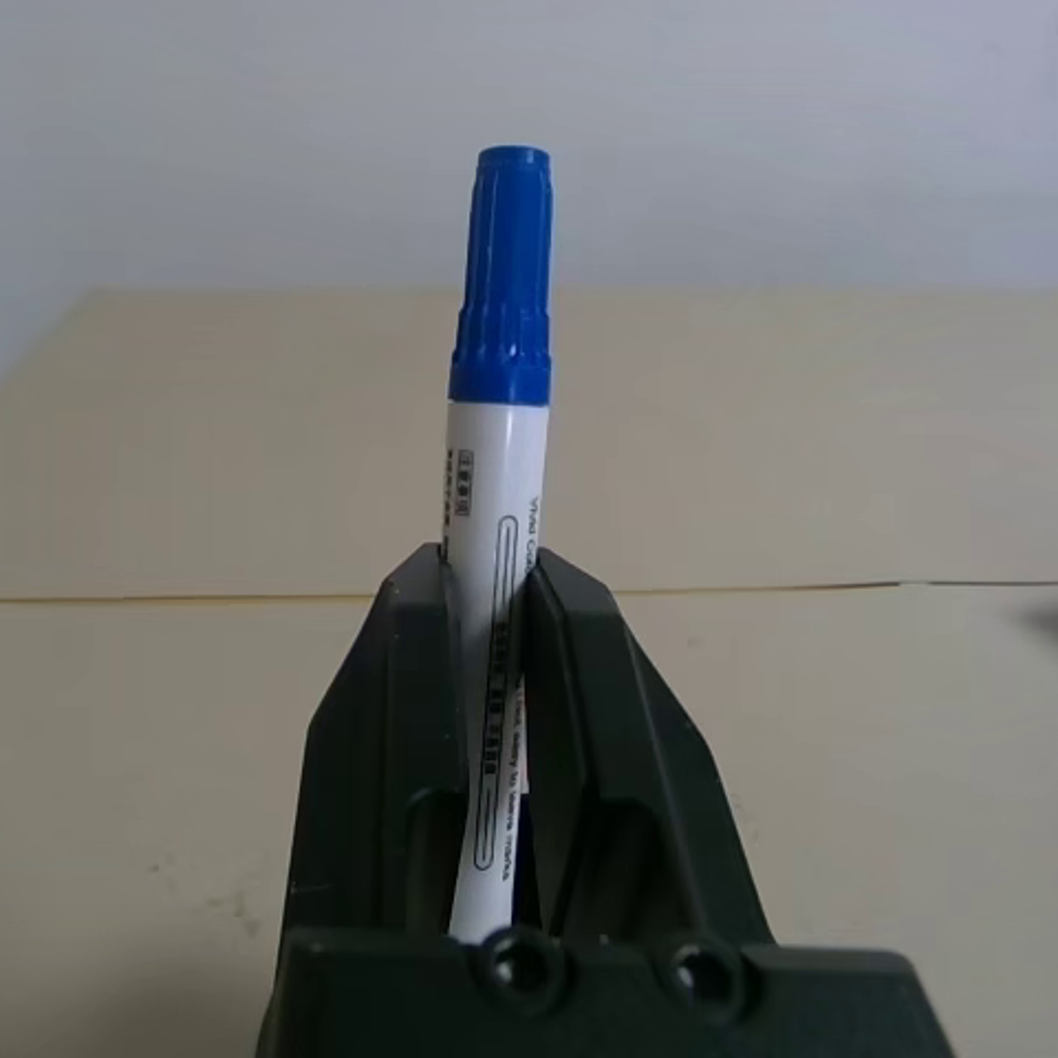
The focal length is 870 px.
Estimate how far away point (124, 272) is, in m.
0.732
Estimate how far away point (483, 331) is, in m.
0.112
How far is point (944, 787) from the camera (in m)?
0.275
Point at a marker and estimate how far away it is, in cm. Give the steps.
Location: (501, 369)
Edges: (443, 541), (536, 546)
Size in pixels = sqrt((536 - 443)^2 + (546 - 541)^2) = 93 px
True size: about 1.2 cm
Depth = focal length * true size / size in pixels = 870 * 1.2 / 93 = 11.2 cm
